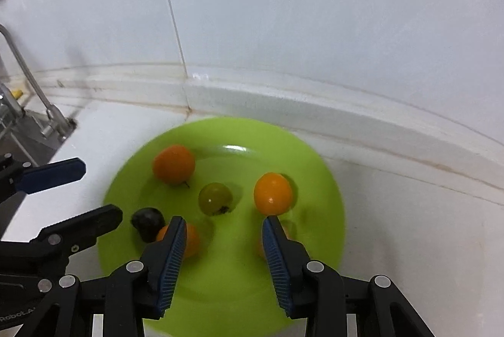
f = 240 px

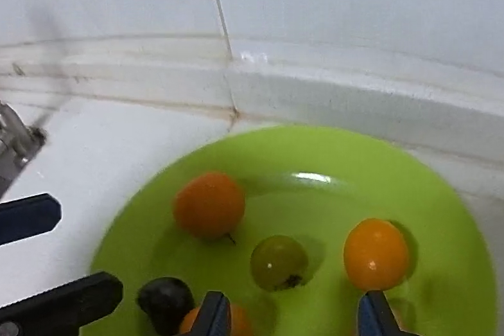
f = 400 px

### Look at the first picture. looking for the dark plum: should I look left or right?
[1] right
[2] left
[2] left

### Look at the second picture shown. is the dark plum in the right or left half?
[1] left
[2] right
[1] left

